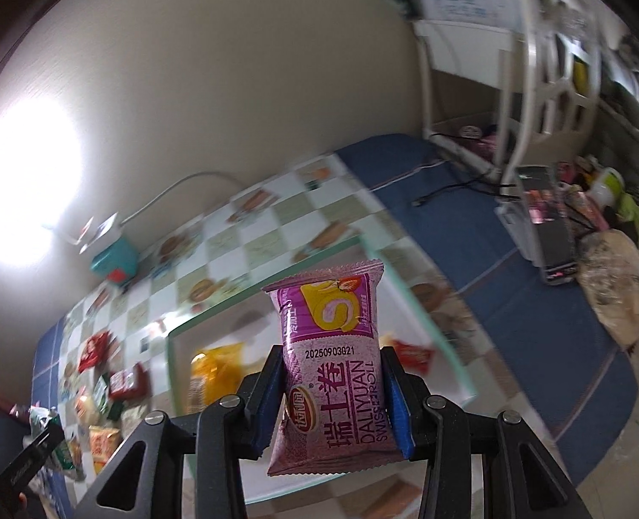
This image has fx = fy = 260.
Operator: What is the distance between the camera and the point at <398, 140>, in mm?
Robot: 508 millimeters
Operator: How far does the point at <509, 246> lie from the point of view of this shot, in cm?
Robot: 29.3 centimeters
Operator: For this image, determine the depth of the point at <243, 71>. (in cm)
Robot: 35.6 centimeters
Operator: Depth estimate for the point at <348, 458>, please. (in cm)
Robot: 7.8 centimeters
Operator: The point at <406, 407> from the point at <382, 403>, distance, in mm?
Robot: 19 millimeters
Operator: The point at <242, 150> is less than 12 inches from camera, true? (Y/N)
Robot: N
